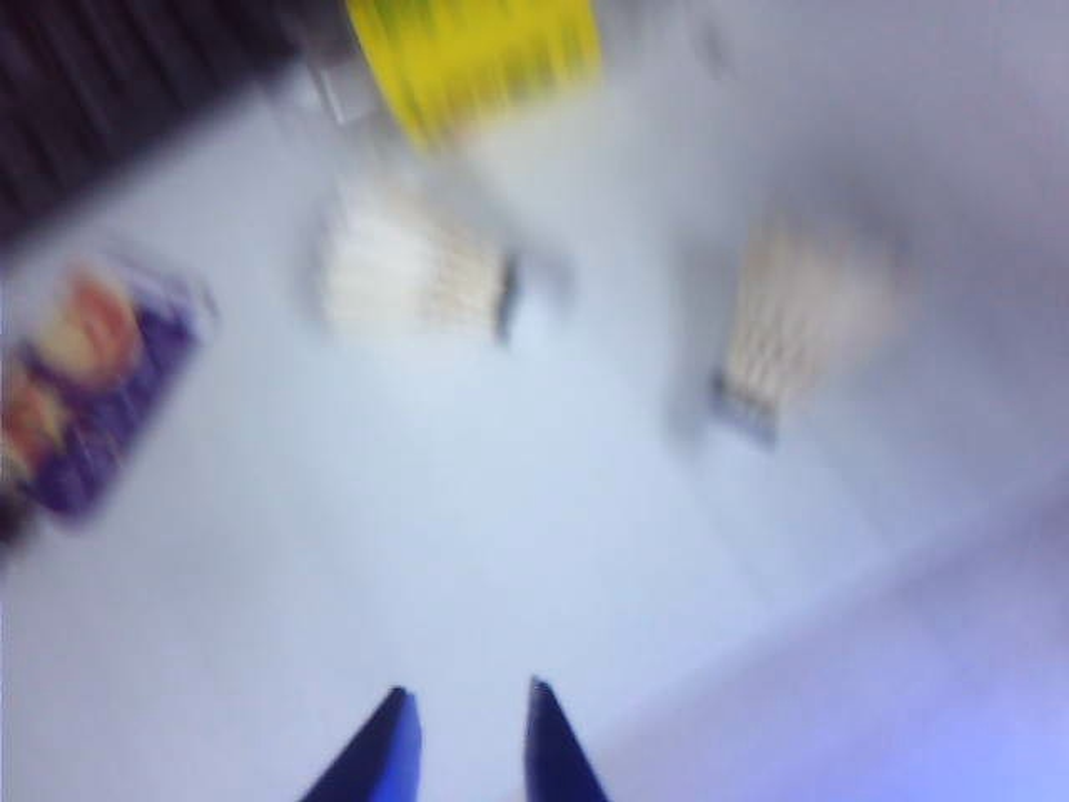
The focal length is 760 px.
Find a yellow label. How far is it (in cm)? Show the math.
Position in the image: (455, 62)
Opposite edges: (374, 73), (597, 73)
Span in pixels = 597 - 374 = 223 px
Real span ≈ 8.6 cm
Depth = focal length · real span / span in pixels = 760 · 8.6 / 223 = 29.3 cm
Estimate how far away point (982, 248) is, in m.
0.287
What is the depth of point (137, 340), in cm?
32.7
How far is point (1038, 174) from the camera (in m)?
0.290
